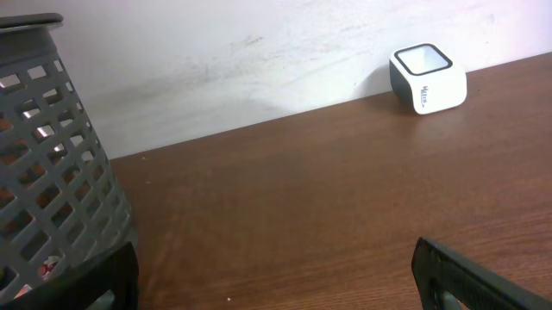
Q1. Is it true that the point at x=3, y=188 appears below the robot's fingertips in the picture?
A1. no

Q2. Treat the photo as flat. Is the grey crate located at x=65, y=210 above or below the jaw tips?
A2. above

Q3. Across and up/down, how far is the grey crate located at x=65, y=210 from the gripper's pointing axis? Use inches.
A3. 8.2 inches left; 3.8 inches down

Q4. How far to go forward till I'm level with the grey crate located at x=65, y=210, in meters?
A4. 0.151 meters

